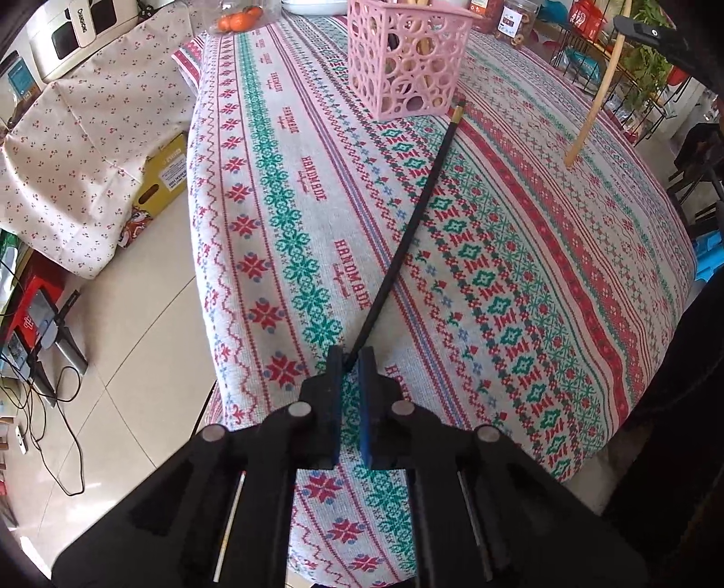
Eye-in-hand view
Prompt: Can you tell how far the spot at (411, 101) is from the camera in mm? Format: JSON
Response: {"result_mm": 175}

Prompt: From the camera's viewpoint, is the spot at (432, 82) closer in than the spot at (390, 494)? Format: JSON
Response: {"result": false}

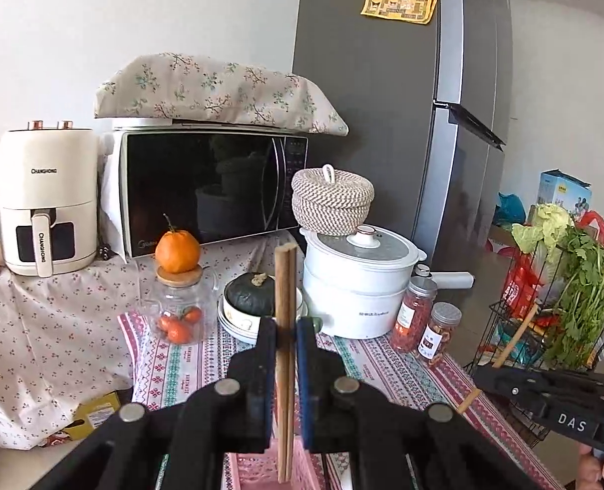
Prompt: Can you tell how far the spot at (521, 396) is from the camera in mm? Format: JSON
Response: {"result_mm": 146}

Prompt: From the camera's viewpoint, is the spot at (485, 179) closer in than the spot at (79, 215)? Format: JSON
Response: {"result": false}

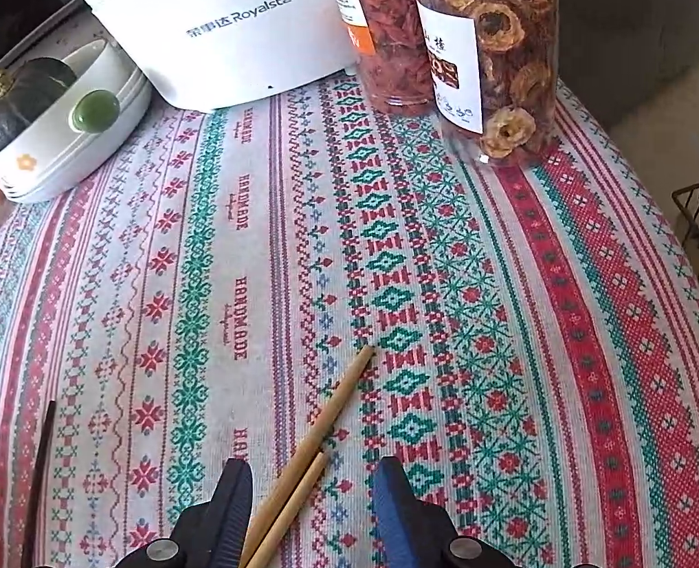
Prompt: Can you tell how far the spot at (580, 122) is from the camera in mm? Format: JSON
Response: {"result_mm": 196}

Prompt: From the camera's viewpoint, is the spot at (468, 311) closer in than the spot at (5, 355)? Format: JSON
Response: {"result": true}

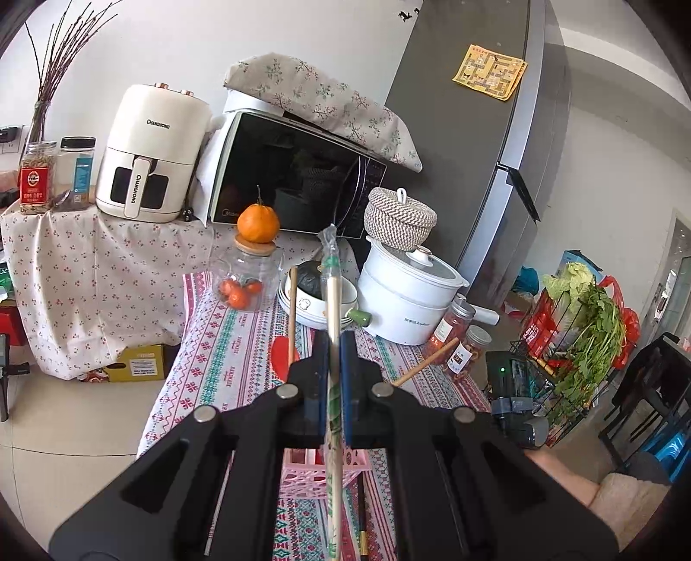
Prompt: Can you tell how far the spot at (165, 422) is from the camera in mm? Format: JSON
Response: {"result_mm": 224}

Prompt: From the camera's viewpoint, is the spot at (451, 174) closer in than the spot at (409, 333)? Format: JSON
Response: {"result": false}

